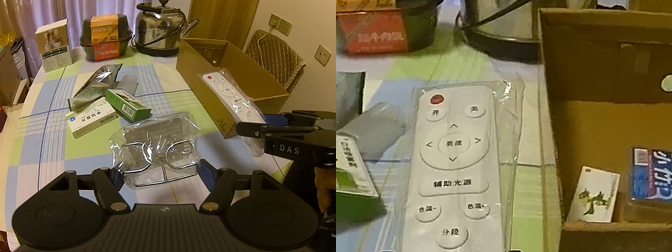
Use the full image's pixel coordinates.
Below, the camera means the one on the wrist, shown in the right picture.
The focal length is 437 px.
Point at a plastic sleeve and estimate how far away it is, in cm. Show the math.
Pixel: (453, 209)
Edge pixels: (398, 231), (510, 229)
Apparent size = sqrt((510 - 398)^2 + (231 - 229)^2) = 112 px
Physical size ≈ 3.8 cm
Depth = focal length * physical size / apparent size = 437 * 3.8 / 112 = 14.8 cm
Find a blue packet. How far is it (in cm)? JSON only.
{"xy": [657, 185], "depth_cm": 37.7}
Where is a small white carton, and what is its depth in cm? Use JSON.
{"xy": [596, 203], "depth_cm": 37.6}
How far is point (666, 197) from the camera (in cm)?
36.6
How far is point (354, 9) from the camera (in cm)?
61.6
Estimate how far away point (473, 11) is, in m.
0.640
